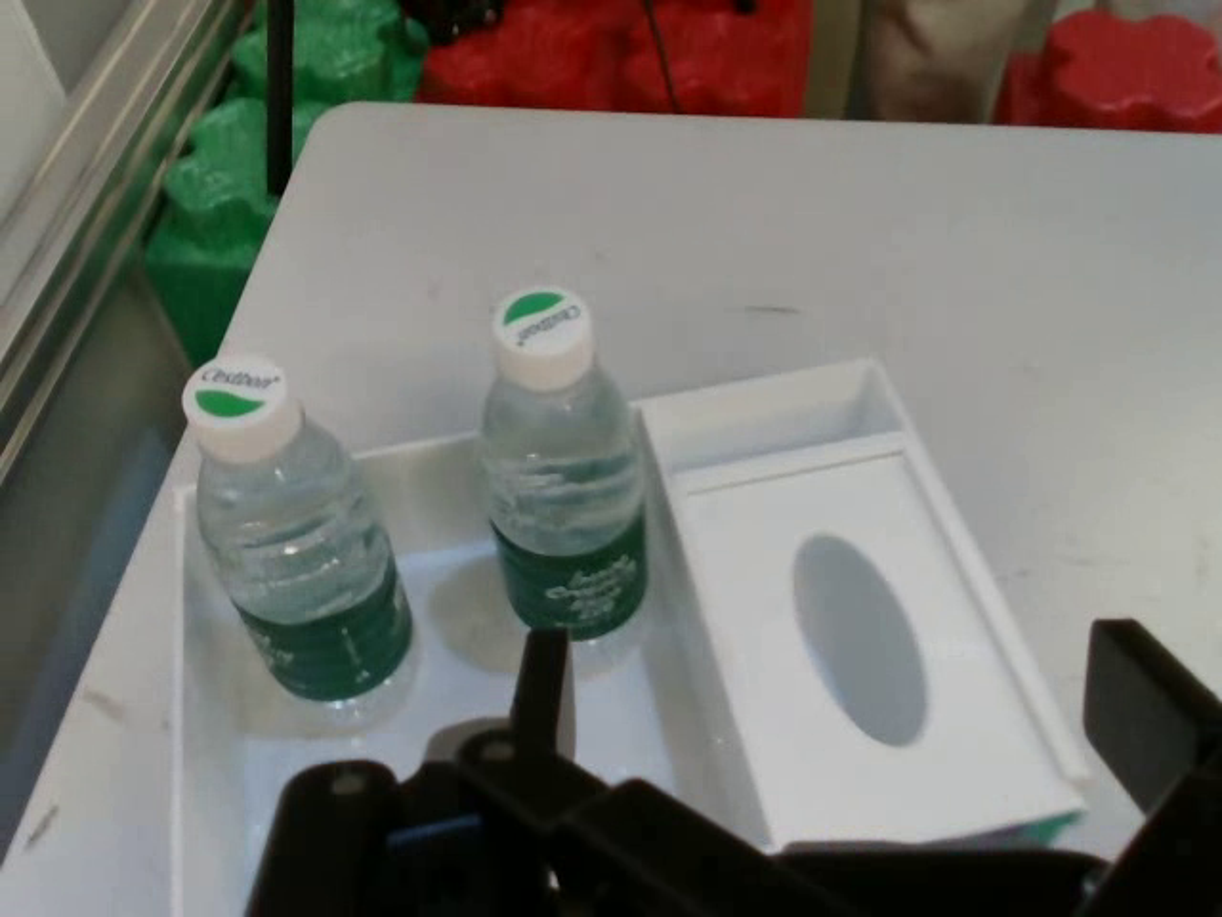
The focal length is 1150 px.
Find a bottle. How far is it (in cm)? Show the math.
Position in the image: (558, 434)
Endpoints: (484, 478), (638, 449)
Span in the image = sqrt((638 - 484)^2 + (478 - 449)^2) = 157 px
True span: about 5.6 cm
Depth = focal length * true span / span in the image = 1150 * 5.6 / 157 = 41.0 cm
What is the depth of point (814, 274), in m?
0.637
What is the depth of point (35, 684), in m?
0.834
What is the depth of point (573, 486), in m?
0.399
